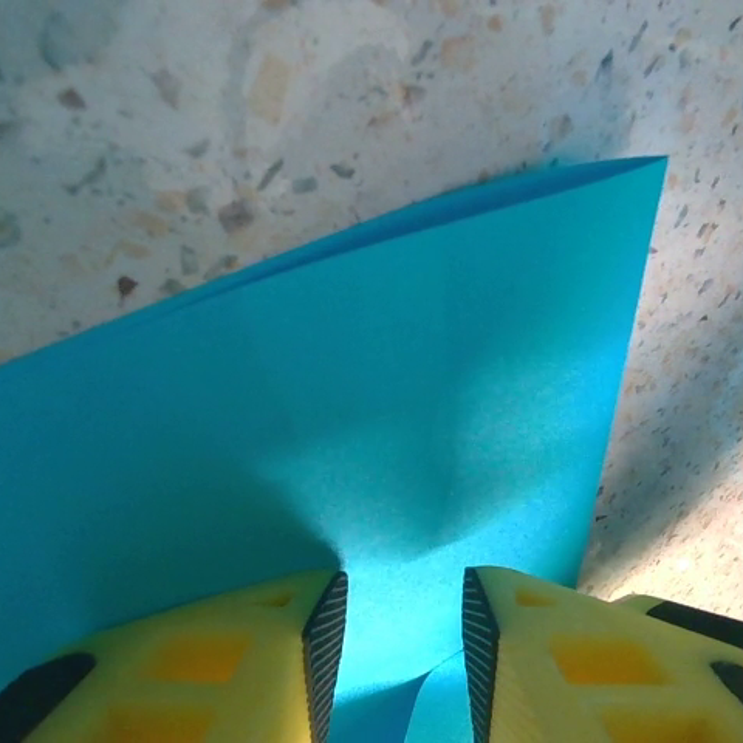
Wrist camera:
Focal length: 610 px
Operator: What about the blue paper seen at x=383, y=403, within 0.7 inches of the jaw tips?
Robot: No.
